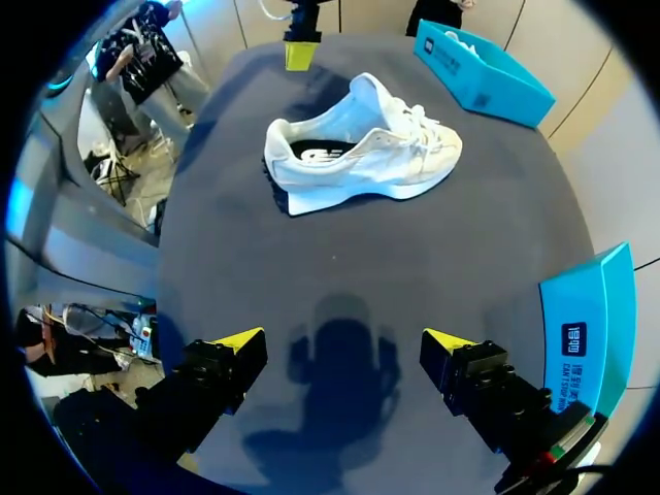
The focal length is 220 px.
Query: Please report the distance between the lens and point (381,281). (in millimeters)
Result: Estimated at 266 mm.
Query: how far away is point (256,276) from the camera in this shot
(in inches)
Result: The depth is 10.5 in.
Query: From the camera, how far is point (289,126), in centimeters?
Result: Depth: 21.3 cm.
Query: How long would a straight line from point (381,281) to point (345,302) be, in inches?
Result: About 2.0 in apart.
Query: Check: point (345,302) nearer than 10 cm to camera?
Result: no
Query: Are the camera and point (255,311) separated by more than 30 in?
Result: no
